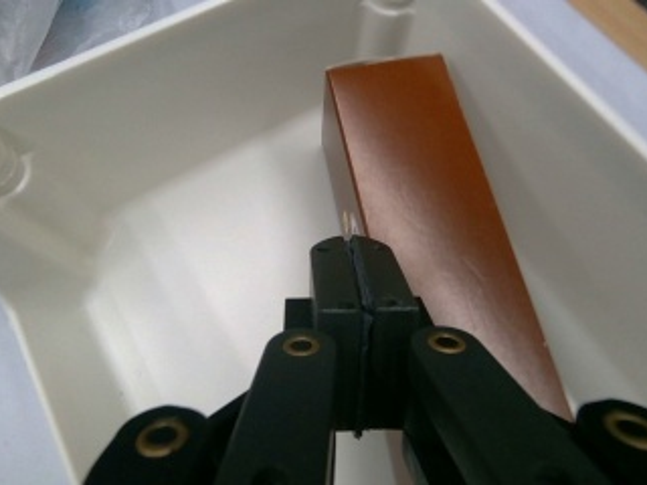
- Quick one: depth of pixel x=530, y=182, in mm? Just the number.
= 180
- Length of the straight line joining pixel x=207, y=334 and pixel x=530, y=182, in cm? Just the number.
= 15.0
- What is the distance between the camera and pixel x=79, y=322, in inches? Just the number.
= 7.3
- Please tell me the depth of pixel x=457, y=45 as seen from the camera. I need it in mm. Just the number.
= 178
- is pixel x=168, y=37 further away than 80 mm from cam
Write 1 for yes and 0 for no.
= 1
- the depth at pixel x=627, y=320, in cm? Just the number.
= 17.1
